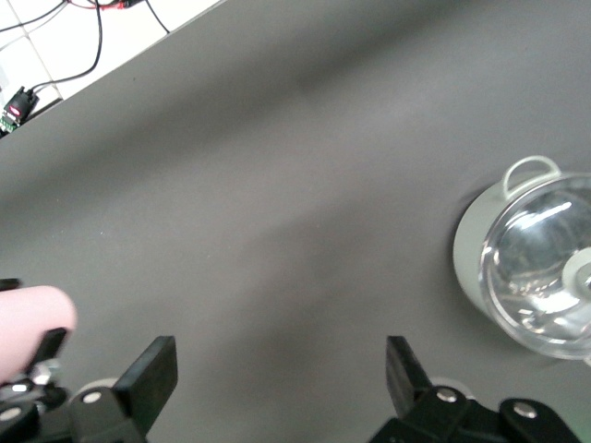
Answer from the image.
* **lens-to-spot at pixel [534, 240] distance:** 0.555 meters
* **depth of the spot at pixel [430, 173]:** 0.581 meters
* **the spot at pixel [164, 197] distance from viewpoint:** 0.641 meters
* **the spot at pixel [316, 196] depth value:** 0.609 meters
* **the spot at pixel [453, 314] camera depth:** 0.607 meters
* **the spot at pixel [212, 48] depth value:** 0.598 meters
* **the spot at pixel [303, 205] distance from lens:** 0.613 meters
